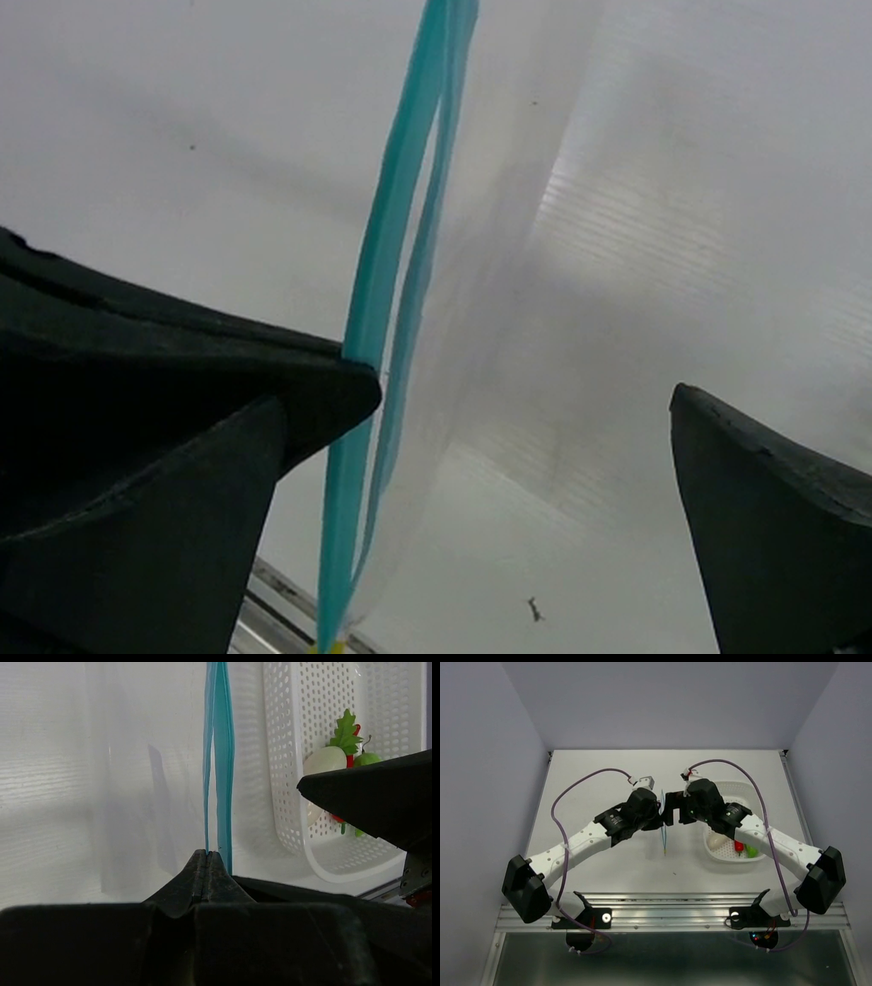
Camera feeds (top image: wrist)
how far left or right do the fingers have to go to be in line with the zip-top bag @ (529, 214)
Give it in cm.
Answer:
right: 2.2
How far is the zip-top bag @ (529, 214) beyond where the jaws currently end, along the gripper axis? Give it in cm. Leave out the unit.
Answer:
18.2
